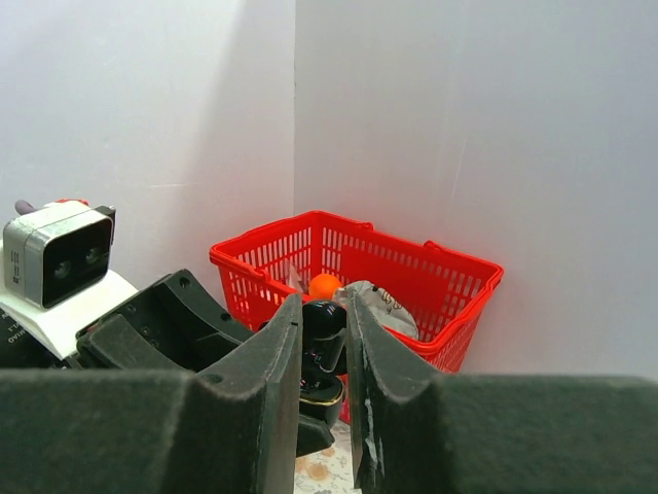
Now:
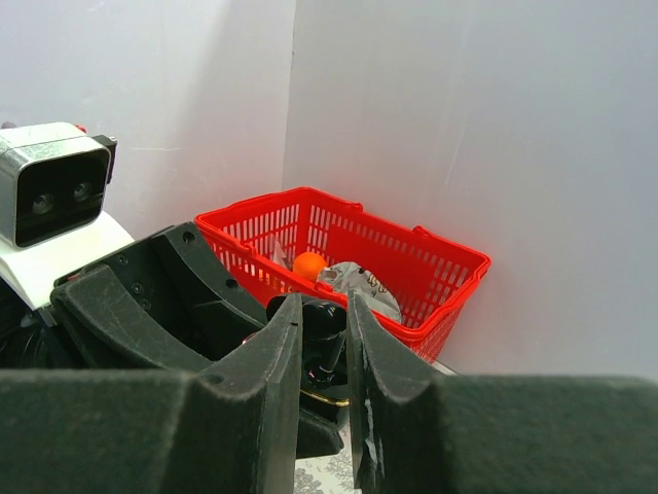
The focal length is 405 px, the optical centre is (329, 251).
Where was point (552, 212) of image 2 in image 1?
[560, 218]
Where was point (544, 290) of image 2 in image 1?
[560, 296]
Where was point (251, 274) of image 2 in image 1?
[267, 299]
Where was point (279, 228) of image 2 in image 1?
[292, 253]
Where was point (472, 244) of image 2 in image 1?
[483, 255]
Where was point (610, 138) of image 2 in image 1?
[610, 141]
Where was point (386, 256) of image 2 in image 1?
[399, 273]
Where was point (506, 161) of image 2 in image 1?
[509, 171]
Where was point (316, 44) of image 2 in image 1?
[316, 74]
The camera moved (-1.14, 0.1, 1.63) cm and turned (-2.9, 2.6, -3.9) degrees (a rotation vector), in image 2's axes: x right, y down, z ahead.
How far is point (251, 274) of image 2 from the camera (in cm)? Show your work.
Same point in image 1: (267, 299)
Lens distortion: small
With the camera's turn undone = (267, 299) rotated by (2.9, -2.6, 3.9) degrees = (246, 274)
Parallax in x = 246 - 251 = -5 px, too small to triangulate
Estimated depth ≈ 65.6 cm
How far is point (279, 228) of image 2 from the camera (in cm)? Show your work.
Same point in image 1: (292, 253)
Lens distortion: small
With the camera's turn undone = (292, 253) rotated by (2.9, -2.6, 3.9) degrees = (274, 229)
Parallax in x = 274 - 279 = -5 px, too small to triangulate
Estimated depth ≈ 88.5 cm
